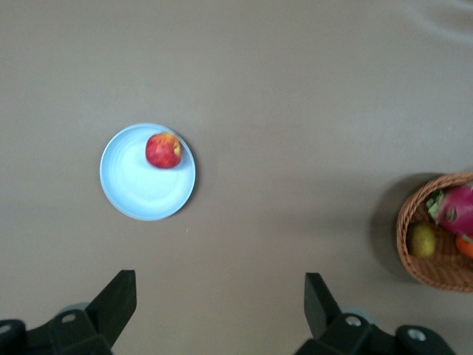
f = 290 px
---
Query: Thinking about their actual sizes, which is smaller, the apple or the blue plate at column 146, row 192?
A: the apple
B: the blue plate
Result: A
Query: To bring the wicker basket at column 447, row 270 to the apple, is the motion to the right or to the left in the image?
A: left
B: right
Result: A
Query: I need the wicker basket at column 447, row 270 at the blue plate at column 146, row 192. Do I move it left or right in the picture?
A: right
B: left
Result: B
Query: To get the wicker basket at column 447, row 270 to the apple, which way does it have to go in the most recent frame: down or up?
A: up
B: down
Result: A
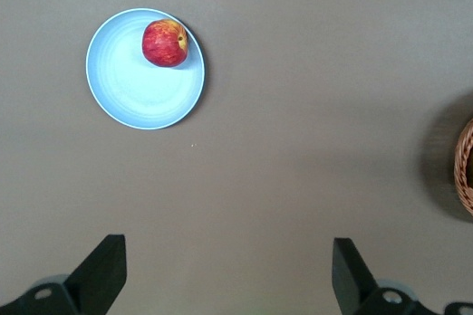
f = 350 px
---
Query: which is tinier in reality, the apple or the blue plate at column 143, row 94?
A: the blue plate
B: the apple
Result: B
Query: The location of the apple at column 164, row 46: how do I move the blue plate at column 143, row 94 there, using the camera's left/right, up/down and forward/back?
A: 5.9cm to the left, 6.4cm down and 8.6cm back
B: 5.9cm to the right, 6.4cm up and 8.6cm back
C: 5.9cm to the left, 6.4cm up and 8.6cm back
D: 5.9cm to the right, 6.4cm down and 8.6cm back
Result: B
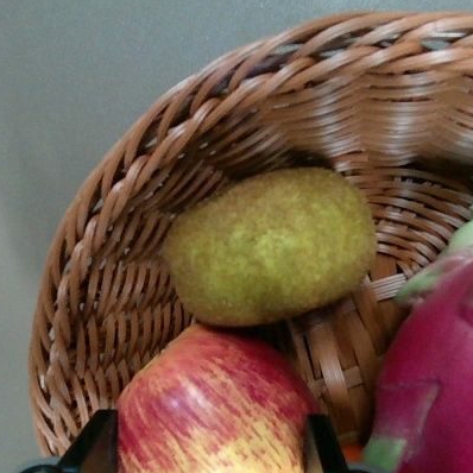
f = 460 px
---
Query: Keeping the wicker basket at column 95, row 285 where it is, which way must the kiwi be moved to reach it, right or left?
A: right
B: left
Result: B
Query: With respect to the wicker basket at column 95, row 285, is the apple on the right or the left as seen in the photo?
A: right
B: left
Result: A
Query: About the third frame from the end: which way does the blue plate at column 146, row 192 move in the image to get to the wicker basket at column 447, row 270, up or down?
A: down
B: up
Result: A
